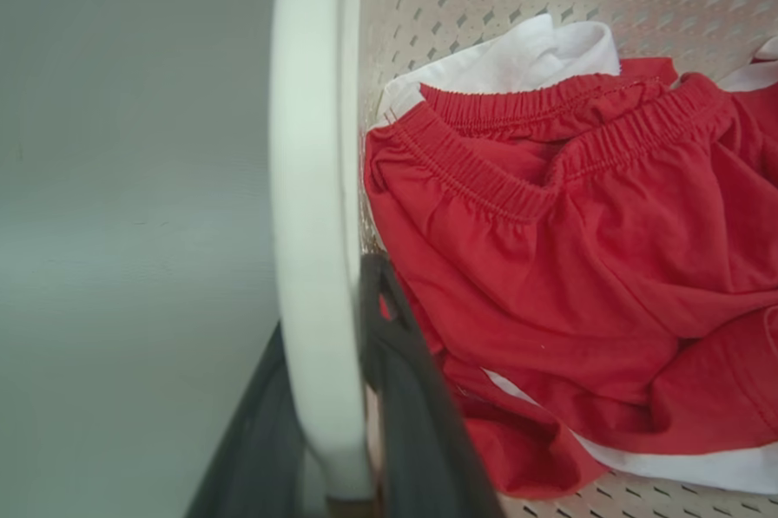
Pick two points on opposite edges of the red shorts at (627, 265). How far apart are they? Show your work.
True span ≈ 16.7 cm
Edge pixels: (627, 59), (627, 473)
Span in the image = 473 - 59 = 414 px
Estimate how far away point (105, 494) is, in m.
0.358
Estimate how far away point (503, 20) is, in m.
0.169
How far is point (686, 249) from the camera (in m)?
0.148
